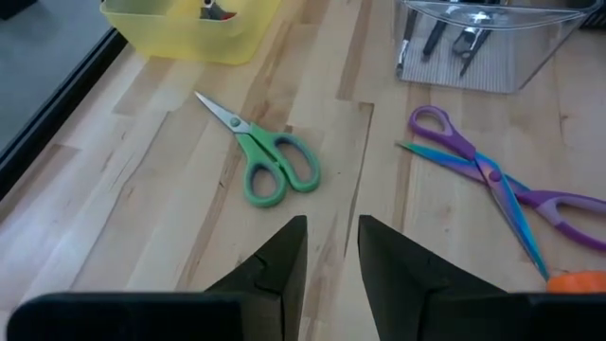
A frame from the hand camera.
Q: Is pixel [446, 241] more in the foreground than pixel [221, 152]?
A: Yes.
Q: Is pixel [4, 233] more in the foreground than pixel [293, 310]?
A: No.
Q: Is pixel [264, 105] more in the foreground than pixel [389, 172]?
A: No.
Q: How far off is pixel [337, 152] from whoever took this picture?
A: About 302mm from the camera.
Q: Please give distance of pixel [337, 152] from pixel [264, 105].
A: Looks like 104mm.
